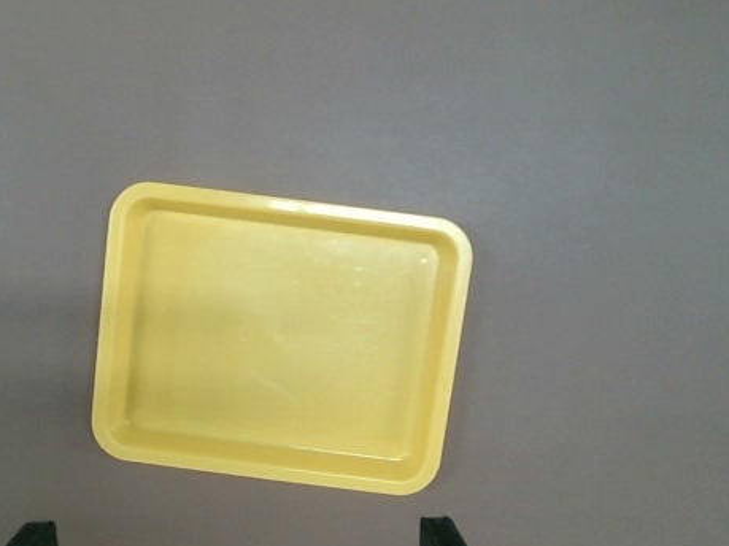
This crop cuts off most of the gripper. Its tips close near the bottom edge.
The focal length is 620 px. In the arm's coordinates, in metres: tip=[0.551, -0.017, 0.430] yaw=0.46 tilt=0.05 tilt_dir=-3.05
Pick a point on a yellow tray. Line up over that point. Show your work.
Yellow tray: at (281, 334)
Going straight down, the gripper lands at: (285, 323)
Gap right in the picture ≈ -0.003 m
Gap up in the picture ≈ -0.011 m
Picture right, in the arm's axes = (cos(yaw), sin(yaw)) = (cos(0.46), sin(0.46)) = (0.896, 0.444)
Picture up, in the arm's axes = (-sin(yaw), cos(yaw)) = (-0.444, 0.896)
Move = gap right * picture right + gap up * picture up = -0.003 * (0.896, 0.444) + (-0.011) * (-0.444, 0.896) = (0.002, -0.011) m
Goal = tip + move = (0.551, -0.017) + (0.002, -0.011) = (0.553, -0.028) m
Length of the move = sqrt(0.002^2 + (-0.011)^2) = 0.011 m
Lined up to begin with (within 0.02 m)? 0.011 < 0.02, so yes
